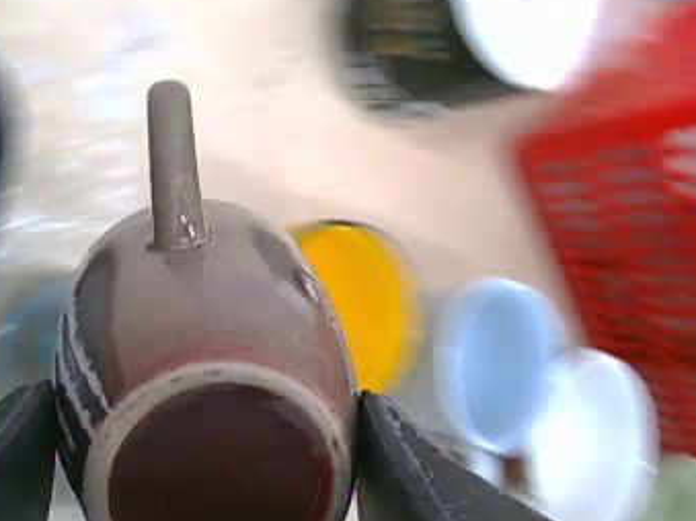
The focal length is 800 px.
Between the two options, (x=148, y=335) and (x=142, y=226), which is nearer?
(x=148, y=335)

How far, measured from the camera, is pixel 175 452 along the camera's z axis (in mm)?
118

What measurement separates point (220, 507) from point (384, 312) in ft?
0.879

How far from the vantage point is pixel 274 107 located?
1.446ft

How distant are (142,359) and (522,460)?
36.9 cm

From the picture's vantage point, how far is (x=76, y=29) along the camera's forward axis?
0.368 meters

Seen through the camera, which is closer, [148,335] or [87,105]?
[148,335]

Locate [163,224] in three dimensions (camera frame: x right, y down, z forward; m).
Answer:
(-0.034, -0.007, 0.143)

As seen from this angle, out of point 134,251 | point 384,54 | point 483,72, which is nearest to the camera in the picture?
point 134,251

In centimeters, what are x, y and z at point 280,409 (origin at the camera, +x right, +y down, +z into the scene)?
(-1.0, 2.2, 12.0)

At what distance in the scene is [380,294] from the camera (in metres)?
0.386

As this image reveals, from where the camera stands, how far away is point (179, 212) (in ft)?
0.469

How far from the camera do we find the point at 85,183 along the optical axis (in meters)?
0.368

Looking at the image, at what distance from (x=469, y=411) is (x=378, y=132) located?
17.3cm

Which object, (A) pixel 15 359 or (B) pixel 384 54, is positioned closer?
(A) pixel 15 359

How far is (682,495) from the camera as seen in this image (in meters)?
0.564

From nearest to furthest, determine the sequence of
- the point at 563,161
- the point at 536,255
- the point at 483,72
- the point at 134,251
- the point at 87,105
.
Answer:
the point at 134,251 < the point at 87,105 < the point at 483,72 < the point at 563,161 < the point at 536,255

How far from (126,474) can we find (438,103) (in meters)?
0.367

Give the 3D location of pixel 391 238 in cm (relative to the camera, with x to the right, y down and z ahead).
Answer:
(2.5, -1.3, 49.4)

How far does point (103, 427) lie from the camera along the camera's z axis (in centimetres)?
11.5

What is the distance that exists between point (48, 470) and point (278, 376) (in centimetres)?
4.3

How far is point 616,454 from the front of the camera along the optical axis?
522 millimetres
